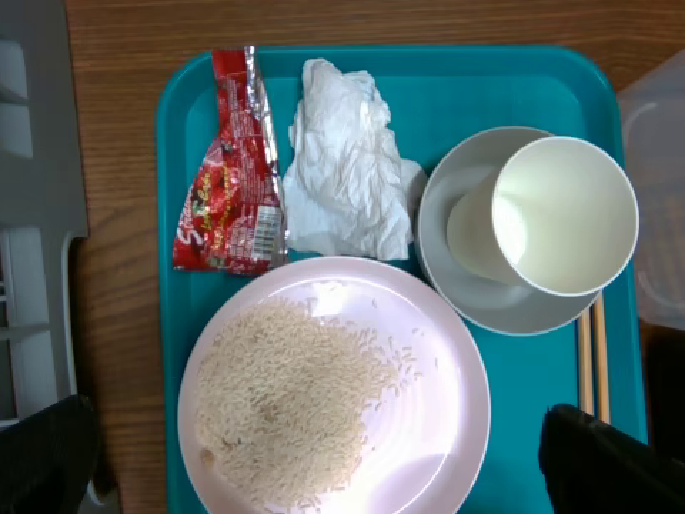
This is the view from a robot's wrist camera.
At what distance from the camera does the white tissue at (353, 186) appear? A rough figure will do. I'd estimate 27 cm.
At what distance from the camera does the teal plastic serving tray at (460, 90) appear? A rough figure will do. I'd estimate 31 cm.
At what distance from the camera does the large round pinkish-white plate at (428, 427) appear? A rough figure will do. I'd estimate 29 cm.
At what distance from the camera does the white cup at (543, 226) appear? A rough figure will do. I'd estimate 28 cm.
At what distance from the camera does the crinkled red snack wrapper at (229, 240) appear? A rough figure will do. I'd estimate 28 cm.
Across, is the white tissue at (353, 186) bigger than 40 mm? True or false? true
